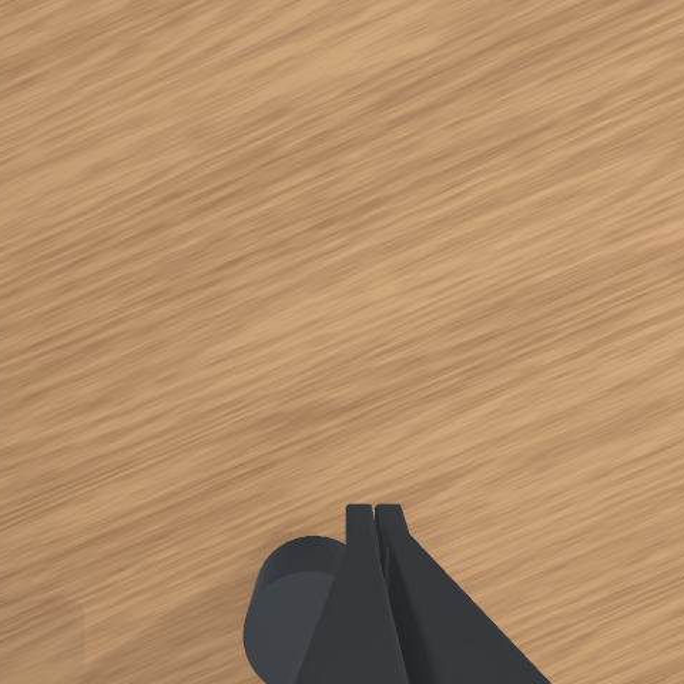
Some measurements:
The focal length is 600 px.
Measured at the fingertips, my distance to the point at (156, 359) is 9.2 cm.
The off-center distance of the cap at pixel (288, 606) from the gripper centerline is 2.3 cm to the left.
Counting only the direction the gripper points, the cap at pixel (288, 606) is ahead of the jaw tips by 2.2 cm.
